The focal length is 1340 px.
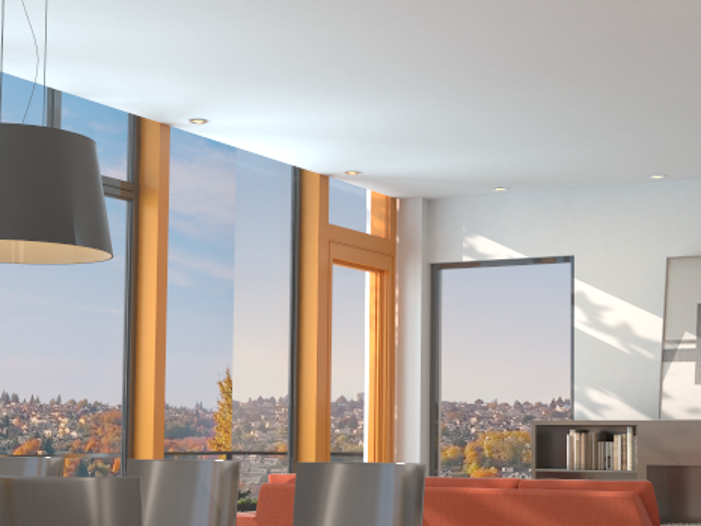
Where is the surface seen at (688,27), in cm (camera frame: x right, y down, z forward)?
(173, -121, 681)

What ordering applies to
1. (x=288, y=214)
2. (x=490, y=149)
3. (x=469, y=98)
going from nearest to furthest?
(x=469, y=98)
(x=490, y=149)
(x=288, y=214)

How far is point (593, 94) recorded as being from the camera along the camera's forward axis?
820 cm

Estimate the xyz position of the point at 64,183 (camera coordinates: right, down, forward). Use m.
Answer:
(-0.82, -0.23, 4.04)

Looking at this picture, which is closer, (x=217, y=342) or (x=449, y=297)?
(x=217, y=342)

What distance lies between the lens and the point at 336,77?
8020 mm

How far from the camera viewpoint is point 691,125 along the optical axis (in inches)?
352

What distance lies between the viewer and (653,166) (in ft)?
33.9

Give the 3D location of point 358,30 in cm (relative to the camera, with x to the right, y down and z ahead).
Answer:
(5, -120, 709)

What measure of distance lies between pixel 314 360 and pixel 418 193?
1.91 m

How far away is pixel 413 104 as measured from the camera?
861cm

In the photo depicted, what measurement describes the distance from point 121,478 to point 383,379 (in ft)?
29.1

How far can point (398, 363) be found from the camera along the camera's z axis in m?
11.9

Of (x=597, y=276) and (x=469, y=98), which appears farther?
(x=597, y=276)

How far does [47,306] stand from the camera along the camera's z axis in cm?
861

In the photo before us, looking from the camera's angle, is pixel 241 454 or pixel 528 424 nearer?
pixel 241 454

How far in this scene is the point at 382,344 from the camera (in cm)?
1180

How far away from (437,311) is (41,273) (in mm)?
4341

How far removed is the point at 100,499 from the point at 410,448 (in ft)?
29.3

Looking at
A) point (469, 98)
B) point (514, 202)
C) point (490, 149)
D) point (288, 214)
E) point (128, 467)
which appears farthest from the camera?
point (514, 202)

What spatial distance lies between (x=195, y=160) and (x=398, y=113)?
5.94ft

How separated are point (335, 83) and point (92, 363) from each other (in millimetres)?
2463

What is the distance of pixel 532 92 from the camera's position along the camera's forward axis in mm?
8210
